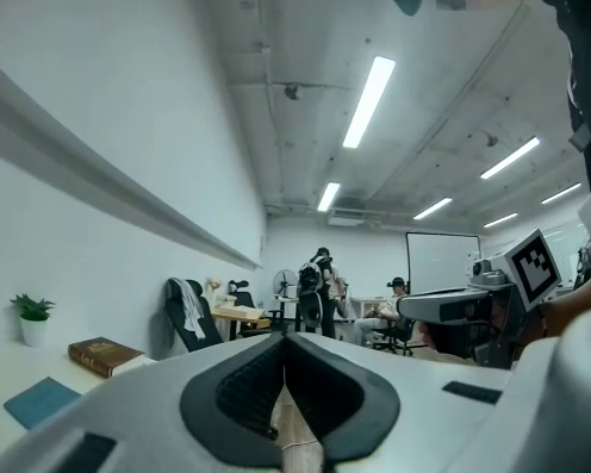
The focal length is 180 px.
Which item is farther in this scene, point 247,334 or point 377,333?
point 377,333

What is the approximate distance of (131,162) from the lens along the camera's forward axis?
0.597 meters

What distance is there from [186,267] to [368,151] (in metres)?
3.285

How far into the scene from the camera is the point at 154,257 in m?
0.971

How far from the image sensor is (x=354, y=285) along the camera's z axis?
4.606 metres

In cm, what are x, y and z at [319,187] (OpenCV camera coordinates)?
(57.5, -113.6, 413.3)

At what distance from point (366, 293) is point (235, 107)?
481.4 centimetres

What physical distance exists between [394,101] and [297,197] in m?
2.983

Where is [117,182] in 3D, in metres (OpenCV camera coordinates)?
(-0.861, -0.277, 0.626)

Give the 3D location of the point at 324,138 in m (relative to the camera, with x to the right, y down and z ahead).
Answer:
(0.488, -1.573, 2.723)

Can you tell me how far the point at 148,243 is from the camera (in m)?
0.914

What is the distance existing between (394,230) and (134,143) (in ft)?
18.868

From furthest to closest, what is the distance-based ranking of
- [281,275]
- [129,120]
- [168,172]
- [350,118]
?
[281,275], [350,118], [168,172], [129,120]

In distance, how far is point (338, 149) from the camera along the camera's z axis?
2955 mm

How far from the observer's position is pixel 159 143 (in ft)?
2.509

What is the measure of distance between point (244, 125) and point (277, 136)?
0.476m

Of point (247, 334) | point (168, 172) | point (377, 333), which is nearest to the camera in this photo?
point (168, 172)

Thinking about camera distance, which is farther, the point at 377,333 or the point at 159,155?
the point at 377,333

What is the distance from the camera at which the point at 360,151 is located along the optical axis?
9.847 feet

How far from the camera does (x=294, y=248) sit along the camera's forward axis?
5005mm

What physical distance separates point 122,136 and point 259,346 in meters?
0.963

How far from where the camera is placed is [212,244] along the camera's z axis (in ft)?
6.309

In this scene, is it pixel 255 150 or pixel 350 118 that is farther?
pixel 255 150
